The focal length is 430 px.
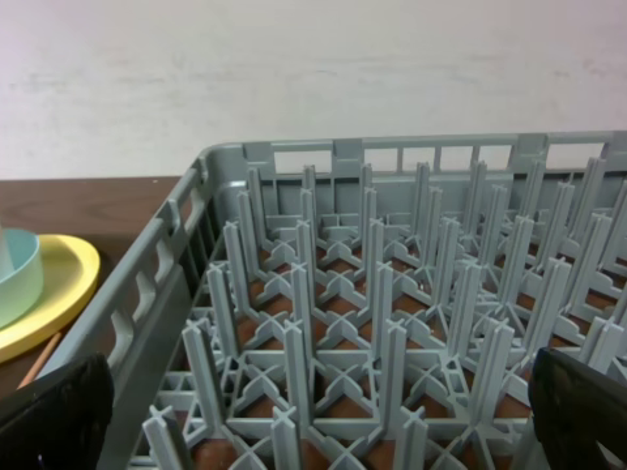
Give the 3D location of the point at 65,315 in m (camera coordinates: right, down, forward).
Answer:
(-0.203, 0.066, 0.345)

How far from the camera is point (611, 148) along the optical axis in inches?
16.62

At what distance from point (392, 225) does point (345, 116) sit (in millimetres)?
186

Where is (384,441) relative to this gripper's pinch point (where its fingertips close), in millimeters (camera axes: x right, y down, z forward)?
(43, 88, 155)

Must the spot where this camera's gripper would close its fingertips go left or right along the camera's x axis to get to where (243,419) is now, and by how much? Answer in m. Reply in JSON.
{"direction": "left", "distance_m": 0.042}

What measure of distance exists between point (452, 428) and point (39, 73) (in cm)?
62.6

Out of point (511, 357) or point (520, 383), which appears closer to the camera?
point (520, 383)

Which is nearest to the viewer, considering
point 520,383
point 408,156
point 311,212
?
point 520,383

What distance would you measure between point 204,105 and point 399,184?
11.46 inches

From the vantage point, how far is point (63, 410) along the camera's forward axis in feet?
0.25

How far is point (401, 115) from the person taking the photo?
54.9 centimetres

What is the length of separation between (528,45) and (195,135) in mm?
435

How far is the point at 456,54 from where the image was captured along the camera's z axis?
50.9 centimetres

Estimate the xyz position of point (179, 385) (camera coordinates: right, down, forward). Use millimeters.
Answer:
(-91, 102, 287)

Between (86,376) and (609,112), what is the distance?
2.108 feet

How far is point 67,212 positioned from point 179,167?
156 mm

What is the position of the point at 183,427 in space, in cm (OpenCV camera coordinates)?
(-8.2, 12.1, 26.6)

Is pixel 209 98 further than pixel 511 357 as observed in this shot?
Yes

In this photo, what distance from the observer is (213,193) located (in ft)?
1.42

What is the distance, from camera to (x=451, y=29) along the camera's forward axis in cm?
49.5

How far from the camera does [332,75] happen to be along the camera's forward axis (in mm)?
529

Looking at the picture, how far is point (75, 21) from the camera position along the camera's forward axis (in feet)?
1.69

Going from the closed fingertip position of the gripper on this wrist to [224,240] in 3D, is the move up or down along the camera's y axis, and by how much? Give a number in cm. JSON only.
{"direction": "up", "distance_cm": 2.8}

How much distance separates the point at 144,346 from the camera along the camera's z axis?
271 mm

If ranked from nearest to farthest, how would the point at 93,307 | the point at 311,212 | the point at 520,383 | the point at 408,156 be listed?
1. the point at 93,307
2. the point at 520,383
3. the point at 311,212
4. the point at 408,156

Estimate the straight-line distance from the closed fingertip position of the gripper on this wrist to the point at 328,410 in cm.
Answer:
19.4

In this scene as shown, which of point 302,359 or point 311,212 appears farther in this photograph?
point 311,212
